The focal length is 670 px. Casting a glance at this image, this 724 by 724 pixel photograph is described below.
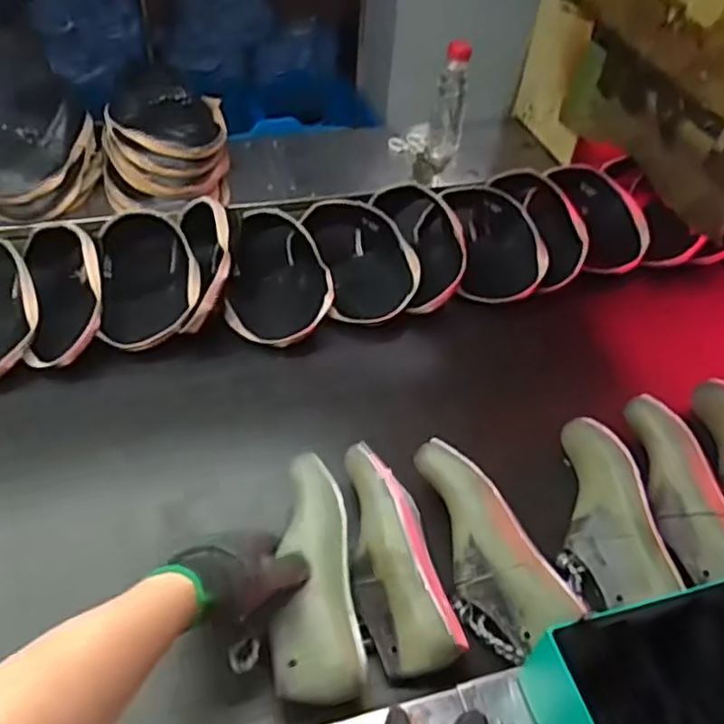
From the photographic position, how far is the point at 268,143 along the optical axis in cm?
122.4

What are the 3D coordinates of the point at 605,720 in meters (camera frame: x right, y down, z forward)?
(0.175, 0.258, 0.483)

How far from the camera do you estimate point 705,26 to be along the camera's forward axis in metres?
0.857

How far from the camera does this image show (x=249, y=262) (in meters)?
0.997

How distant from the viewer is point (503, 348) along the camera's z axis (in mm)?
933

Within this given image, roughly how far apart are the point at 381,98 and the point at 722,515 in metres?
2.130

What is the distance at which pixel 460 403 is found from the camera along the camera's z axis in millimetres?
846

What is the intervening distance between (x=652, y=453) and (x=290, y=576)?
0.442m

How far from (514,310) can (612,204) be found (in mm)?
308

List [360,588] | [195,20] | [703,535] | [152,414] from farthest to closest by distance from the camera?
1. [195,20]
2. [152,414]
3. [703,535]
4. [360,588]

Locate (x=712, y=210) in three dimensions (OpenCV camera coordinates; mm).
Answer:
(477, -206, 915)

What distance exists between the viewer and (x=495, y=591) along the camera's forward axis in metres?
0.652

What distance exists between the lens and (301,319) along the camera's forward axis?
920mm

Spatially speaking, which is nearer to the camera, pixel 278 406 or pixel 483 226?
pixel 278 406

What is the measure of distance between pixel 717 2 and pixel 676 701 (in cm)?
79.9

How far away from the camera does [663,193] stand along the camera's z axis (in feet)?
3.271

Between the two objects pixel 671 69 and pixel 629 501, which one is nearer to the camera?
pixel 629 501

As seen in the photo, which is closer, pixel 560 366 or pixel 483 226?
pixel 560 366

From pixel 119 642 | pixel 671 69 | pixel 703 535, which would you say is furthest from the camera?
pixel 671 69

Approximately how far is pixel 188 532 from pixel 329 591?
18.8cm

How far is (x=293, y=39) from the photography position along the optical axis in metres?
2.427

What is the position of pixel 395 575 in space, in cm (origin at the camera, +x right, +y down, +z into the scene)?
(3.1, 20.0, 63.0)

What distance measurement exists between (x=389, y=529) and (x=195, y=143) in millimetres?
685
